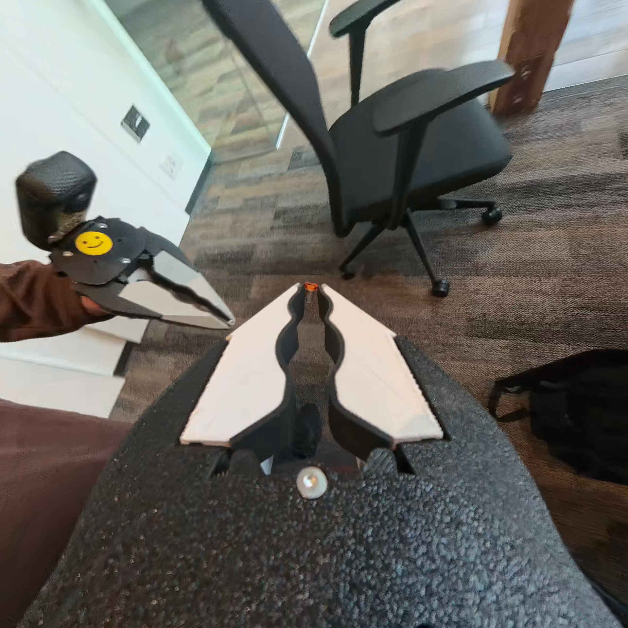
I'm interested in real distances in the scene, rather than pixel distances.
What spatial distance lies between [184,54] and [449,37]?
2.094 metres

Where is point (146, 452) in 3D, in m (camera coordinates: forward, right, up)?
(0.060, -0.038, -0.032)

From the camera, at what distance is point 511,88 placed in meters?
1.157

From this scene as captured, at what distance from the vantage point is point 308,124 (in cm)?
54.5

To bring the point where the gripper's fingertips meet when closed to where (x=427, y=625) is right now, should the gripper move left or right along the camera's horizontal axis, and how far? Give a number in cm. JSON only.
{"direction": "right", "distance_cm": 1.6}

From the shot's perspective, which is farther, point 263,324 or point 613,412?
point 613,412

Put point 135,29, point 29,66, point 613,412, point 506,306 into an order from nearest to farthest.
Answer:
point 613,412, point 506,306, point 29,66, point 135,29

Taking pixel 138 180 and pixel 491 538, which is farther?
pixel 138 180

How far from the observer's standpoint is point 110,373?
142.2 cm

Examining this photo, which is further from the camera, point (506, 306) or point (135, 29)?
point (135, 29)

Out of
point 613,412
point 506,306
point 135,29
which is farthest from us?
point 135,29

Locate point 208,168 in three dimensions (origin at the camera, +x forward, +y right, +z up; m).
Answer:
(1.967, -0.785, 1.088)

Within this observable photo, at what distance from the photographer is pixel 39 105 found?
43.56 inches

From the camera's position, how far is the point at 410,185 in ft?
2.305

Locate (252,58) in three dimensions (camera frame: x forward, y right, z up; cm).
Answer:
(45.2, -10.6, 43.8)

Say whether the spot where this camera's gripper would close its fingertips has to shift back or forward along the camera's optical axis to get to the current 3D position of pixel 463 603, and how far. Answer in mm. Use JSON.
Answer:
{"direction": "back", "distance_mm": 115}

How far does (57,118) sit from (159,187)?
500mm

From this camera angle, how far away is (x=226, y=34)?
424 millimetres

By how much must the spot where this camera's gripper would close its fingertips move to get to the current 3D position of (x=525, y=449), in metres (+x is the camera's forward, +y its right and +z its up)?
(0.634, 0.633, -0.419)

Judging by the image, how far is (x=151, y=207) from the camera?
5.186ft

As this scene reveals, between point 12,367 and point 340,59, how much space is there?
2679 millimetres

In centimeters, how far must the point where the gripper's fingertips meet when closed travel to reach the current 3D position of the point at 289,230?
139.4

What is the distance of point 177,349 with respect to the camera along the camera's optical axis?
142.4 cm

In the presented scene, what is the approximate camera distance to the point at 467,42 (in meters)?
1.542

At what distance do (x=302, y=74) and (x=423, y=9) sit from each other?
2.050m

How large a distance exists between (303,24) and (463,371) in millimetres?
3232

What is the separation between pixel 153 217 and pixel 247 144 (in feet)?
2.950
